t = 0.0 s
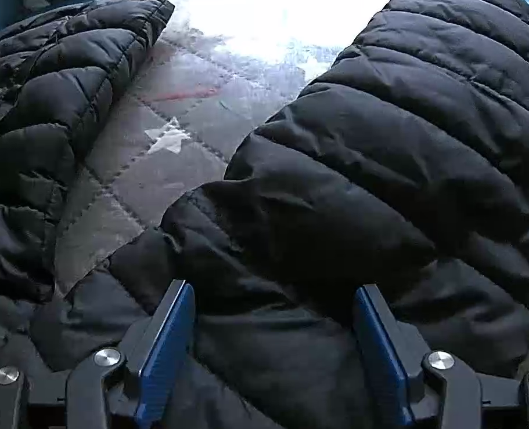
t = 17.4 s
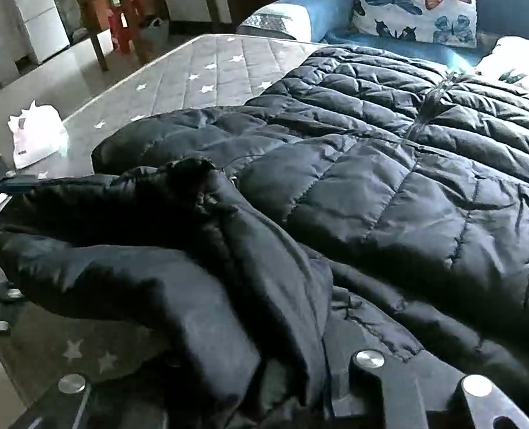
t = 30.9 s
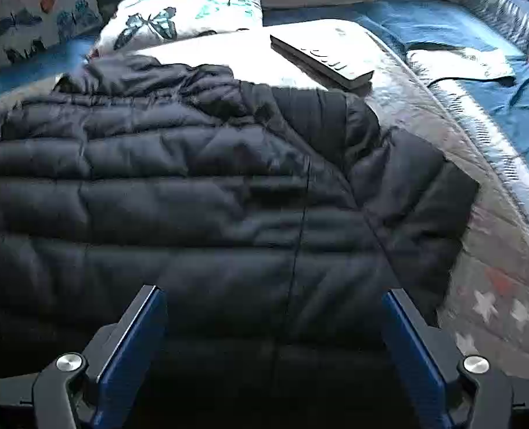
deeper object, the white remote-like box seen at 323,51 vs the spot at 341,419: The white remote-like box seen at 323,51
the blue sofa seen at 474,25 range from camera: 1221 mm
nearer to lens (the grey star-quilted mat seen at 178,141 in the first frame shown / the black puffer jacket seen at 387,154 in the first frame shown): The black puffer jacket
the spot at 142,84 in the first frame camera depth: 211 mm
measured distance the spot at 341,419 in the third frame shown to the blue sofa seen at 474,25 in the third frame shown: 1682 mm
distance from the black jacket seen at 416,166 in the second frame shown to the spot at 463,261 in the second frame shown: 117 mm
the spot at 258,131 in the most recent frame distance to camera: 199 mm
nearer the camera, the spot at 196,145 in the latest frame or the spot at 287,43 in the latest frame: The spot at 196,145 in the latest frame
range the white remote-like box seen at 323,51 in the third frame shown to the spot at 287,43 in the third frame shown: 47 mm
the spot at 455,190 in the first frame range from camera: 116 mm
